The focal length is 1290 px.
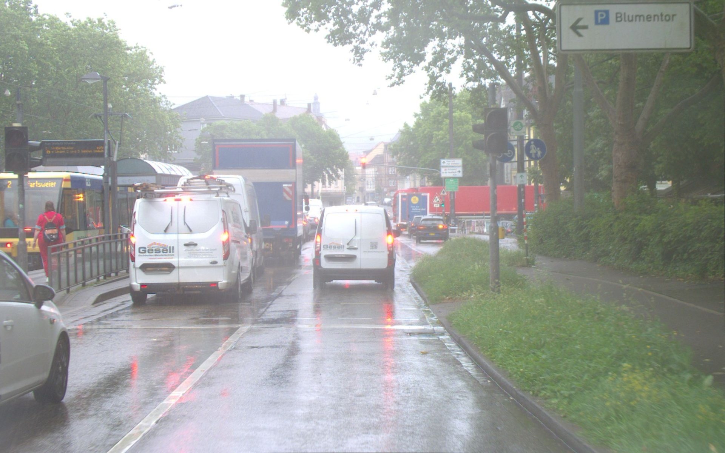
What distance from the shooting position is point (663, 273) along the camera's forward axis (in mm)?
27785

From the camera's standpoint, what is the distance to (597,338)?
40.4 ft

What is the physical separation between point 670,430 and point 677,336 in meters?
3.32

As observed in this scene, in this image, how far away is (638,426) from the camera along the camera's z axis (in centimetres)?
851

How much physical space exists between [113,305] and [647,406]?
1648 centimetres

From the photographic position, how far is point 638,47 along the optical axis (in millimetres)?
17394

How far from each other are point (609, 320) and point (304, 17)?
2834 centimetres

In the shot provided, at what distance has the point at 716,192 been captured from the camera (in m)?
17.4

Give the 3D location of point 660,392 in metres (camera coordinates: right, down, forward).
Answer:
(2.18, 1.22, 9.37)

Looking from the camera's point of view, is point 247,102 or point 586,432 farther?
point 247,102

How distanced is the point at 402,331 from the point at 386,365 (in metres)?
0.77

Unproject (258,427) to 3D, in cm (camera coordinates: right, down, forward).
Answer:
(-305, 615, 3893)

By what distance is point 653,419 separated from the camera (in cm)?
852

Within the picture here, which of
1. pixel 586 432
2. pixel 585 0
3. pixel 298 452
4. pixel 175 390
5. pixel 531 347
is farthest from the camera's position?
pixel 298 452

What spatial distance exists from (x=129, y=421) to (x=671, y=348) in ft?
41.7

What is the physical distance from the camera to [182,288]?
901 inches

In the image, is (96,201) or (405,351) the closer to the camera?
(405,351)

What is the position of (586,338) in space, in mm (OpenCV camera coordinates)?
(2211, 1130, 12604)

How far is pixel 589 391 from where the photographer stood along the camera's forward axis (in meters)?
9.81

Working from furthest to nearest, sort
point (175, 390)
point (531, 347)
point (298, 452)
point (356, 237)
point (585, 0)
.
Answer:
1. point (298, 452)
2. point (356, 237)
3. point (175, 390)
4. point (585, 0)
5. point (531, 347)

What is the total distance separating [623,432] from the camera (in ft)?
28.1

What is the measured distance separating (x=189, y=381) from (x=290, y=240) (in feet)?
54.6

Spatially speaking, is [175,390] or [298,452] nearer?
[175,390]
